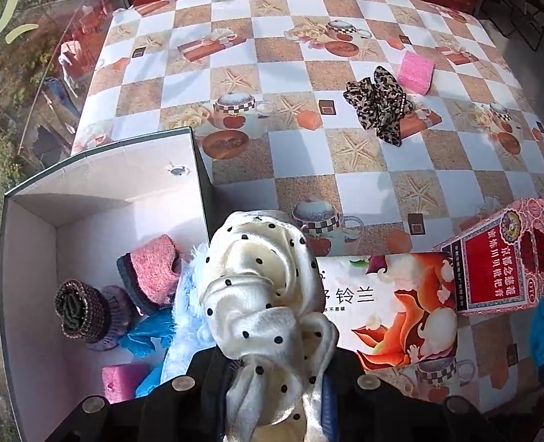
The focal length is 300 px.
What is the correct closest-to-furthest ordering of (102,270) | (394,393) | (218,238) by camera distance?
(394,393), (218,238), (102,270)

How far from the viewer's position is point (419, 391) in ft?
0.780

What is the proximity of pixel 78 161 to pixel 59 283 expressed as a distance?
0.474ft

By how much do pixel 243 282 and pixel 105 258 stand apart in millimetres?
250

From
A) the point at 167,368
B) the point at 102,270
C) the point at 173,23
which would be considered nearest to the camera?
the point at 167,368

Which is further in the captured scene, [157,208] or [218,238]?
[157,208]

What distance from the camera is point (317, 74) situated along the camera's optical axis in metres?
0.371

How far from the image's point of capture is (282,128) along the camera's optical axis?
0.338 m

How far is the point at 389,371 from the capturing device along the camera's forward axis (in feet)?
0.816

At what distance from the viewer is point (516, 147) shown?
34.8cm

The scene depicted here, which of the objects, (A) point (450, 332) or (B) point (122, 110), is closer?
(A) point (450, 332)

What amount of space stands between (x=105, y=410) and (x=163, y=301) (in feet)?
0.591

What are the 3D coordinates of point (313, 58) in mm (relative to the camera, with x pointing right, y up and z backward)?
(57, 232, -383)

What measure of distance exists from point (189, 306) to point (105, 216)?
0.163 metres

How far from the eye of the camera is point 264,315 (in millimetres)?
85

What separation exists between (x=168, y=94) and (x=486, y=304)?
0.420 m

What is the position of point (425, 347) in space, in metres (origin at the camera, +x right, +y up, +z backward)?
(0.121, -0.097, -0.199)

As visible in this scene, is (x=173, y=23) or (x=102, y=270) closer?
(x=102, y=270)

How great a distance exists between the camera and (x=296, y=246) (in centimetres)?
10.4

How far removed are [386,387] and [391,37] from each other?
1.717ft

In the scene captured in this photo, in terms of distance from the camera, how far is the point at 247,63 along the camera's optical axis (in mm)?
378

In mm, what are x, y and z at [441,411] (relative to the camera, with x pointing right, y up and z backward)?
(46, -50, -59)

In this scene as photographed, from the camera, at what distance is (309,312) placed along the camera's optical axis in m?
0.097
